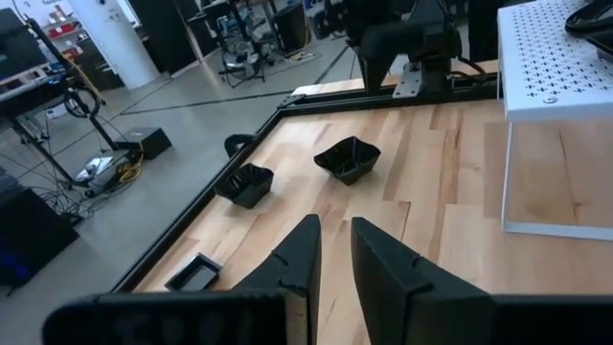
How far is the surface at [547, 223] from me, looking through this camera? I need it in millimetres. 337 mm
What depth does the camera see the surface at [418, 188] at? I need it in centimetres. 44.3 cm
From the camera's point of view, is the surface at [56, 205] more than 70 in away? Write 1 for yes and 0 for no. 1
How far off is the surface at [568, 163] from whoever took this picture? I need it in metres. 0.393 m
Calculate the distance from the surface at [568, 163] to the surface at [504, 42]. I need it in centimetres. 17.6 cm
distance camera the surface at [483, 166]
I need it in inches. 17.2 in
